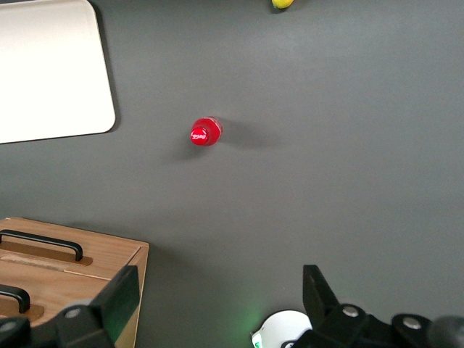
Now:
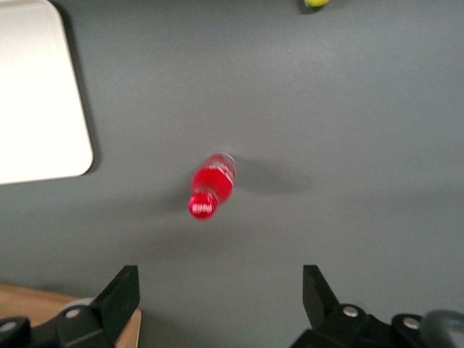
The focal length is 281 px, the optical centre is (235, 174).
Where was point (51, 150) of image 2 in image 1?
[83, 113]
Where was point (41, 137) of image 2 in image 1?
[76, 102]
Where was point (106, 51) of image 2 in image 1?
[127, 37]
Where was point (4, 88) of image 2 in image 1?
[49, 65]
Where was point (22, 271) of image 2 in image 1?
[56, 210]
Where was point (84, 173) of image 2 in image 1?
[108, 130]
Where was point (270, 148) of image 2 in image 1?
[249, 113]
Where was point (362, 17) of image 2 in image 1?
[315, 16]
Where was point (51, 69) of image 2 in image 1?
[86, 50]
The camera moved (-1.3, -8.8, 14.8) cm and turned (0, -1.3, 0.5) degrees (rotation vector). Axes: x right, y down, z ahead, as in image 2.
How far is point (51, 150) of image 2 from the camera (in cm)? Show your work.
In image 1: (83, 113)
Lens distortion: small
Corrected for the turn = (83, 113) rotated by (0, 1.3, -0.5) degrees = (91, 115)
Shift in x = 91 - 51 = 40 px
Pixels from centre = 91 - 235 = -144 px
Depth = (focal length × move right - pixels from centre × move ahead) / shift = (281 × (-1.3) - (-144) × 14.8) / 40 = (-365.3 - (-2131.2)) / 40 = 1765.9 / 40 = 44.1 cm
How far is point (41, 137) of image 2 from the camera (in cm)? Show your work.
In image 1: (76, 102)
Lens distortion: small
Corrected for the turn = (76, 102) rotated by (0, 1.3, -0.5) degrees = (84, 104)
Shift in x = 84 - 41 = 43 px
Pixels from centre = 84 - 235 = -151 px
Depth = (focal length × move right - pixels from centre × move ahead) / shift = (281 × (-1.3) - (-151) × 14.8) / 43 = (-365.3 - (-2234.8)) / 43 = 1869.5 / 43 = 43.5 cm
